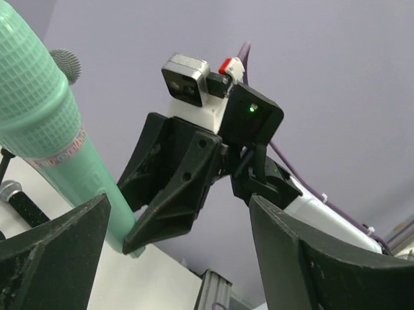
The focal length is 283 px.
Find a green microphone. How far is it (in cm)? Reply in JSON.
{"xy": [31, 128], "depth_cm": 12.4}
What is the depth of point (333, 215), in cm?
38.7
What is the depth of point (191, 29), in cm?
65.6
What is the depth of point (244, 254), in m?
0.83
